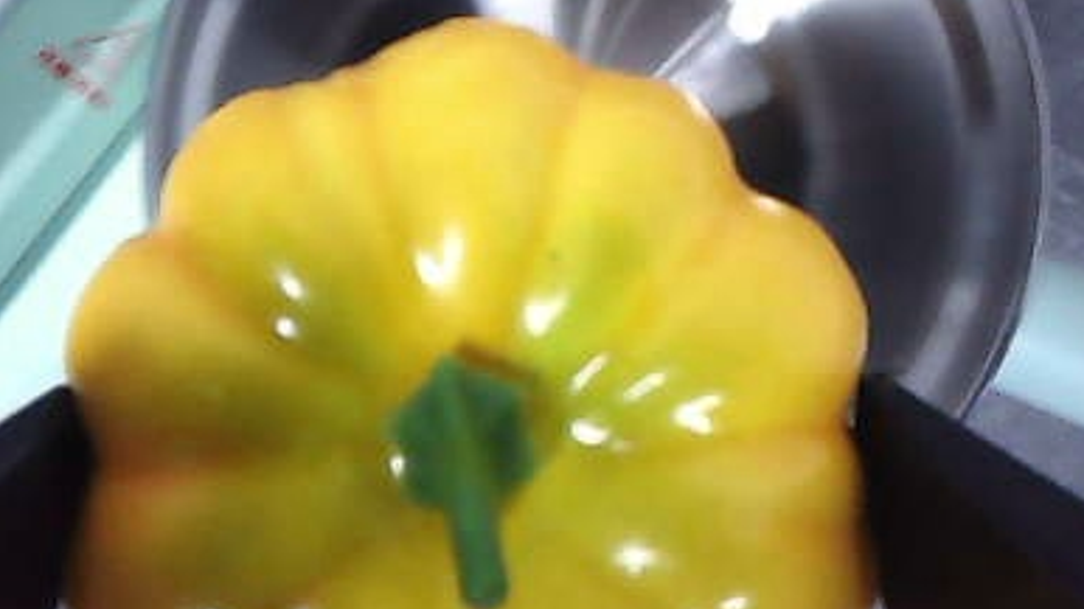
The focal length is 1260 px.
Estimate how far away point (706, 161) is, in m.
0.114
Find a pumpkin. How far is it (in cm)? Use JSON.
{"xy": [473, 422], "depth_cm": 10.2}
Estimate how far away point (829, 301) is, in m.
0.111
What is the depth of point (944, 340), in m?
0.222
